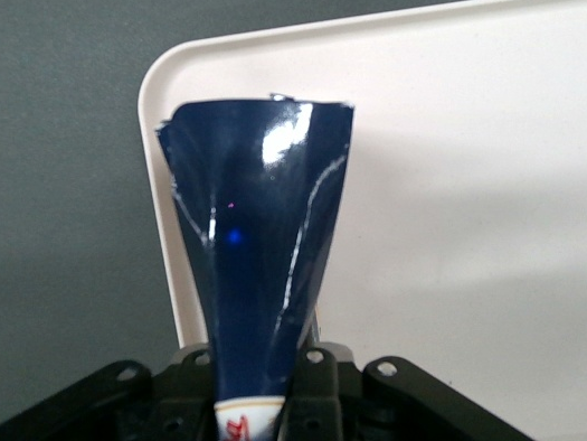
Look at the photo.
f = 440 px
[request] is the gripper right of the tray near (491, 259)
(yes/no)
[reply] No.
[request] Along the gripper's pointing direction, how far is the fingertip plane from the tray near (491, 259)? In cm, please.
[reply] 5.0 cm.
